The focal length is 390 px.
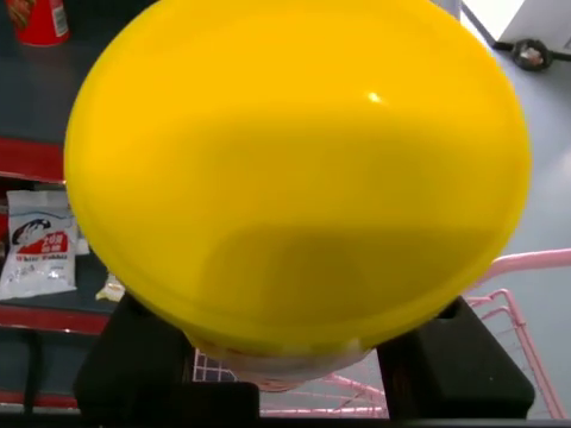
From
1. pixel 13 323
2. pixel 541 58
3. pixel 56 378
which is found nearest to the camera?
pixel 13 323

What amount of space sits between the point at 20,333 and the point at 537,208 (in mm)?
2280

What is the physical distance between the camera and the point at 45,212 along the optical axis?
0.719 m

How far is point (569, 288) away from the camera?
1.758 meters

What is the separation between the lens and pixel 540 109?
8.863ft

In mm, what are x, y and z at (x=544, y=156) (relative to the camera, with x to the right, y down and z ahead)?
(1471, -330, 2388)

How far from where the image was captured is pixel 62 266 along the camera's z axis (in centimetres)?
68.6

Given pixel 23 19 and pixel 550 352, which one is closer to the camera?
pixel 23 19

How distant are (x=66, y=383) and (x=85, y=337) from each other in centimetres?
11.9

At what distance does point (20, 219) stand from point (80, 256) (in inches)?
5.13

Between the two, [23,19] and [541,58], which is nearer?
[23,19]

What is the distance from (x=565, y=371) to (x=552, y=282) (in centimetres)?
37.6

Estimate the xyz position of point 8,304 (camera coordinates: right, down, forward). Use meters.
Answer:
(-0.495, 0.164, 0.652)

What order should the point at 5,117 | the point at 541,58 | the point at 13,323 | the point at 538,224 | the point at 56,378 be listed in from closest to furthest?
the point at 5,117 → the point at 13,323 → the point at 56,378 → the point at 538,224 → the point at 541,58

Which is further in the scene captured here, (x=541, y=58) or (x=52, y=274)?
(x=541, y=58)

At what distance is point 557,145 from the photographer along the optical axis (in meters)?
2.485

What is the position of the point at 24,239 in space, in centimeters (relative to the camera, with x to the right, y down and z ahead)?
(-48.9, 4.8, 68.5)

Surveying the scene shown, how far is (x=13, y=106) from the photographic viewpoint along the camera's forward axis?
0.385 m

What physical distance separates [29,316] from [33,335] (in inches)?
15.54

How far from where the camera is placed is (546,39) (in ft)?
10.708

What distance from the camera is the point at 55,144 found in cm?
36.2

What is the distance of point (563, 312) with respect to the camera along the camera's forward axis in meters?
1.681

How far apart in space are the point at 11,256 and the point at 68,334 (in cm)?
42.2
